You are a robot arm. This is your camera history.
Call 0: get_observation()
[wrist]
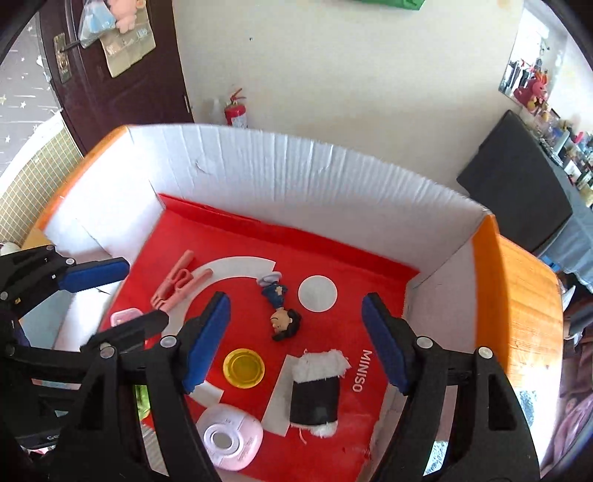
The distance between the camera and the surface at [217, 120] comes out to 131.0 centimetres.
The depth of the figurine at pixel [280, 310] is 20.3 centimetres.
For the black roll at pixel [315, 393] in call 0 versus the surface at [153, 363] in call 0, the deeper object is the black roll at pixel [315, 393] in call 0.
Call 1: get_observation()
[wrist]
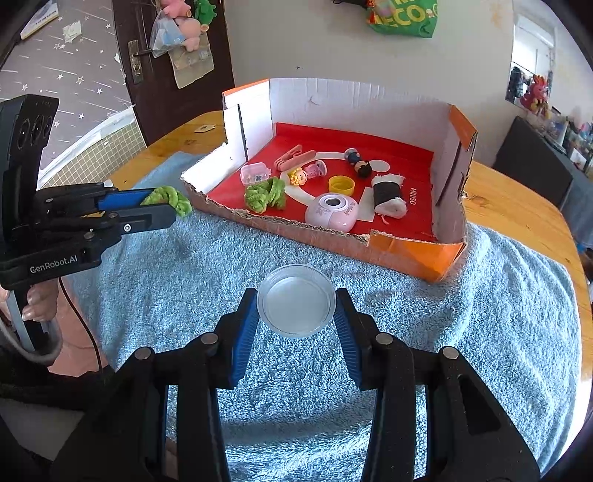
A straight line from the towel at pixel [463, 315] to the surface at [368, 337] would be 12.8 centimetres long.
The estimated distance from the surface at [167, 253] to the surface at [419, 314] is 24.5 centimetres.
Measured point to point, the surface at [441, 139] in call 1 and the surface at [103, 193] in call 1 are 38.6 centimetres apart.
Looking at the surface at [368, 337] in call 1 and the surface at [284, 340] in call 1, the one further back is the surface at [284, 340] in call 1.
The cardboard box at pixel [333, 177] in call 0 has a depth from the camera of 18.5 centimetres.
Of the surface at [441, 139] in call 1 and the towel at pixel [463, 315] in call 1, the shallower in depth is the towel at pixel [463, 315] in call 1.
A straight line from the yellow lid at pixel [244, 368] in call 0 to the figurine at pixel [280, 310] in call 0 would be 6.5 centimetres long.
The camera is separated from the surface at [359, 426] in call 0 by 15.0 centimetres.
